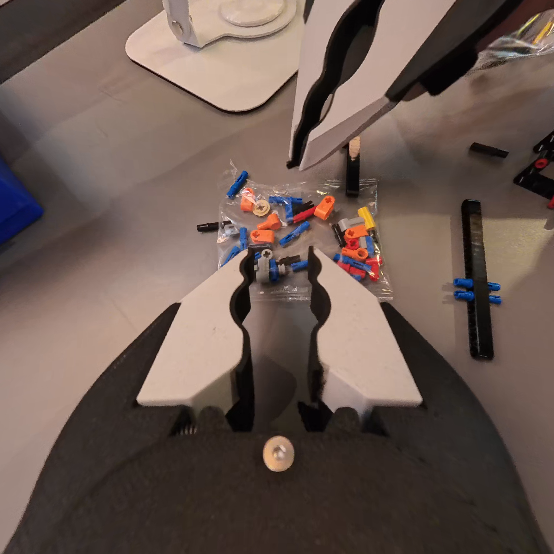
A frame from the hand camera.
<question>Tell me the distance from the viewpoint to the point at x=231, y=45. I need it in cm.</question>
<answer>approx. 24.0 cm</answer>
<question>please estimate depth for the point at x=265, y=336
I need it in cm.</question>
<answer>approx. 15.4 cm</answer>
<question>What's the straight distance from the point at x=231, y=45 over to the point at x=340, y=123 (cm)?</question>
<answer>approx. 19.1 cm</answer>
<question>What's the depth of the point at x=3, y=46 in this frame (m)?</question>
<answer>approx. 0.268 m</answer>
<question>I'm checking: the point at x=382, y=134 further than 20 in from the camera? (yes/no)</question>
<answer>no</answer>
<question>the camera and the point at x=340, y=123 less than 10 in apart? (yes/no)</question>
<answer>yes</answer>
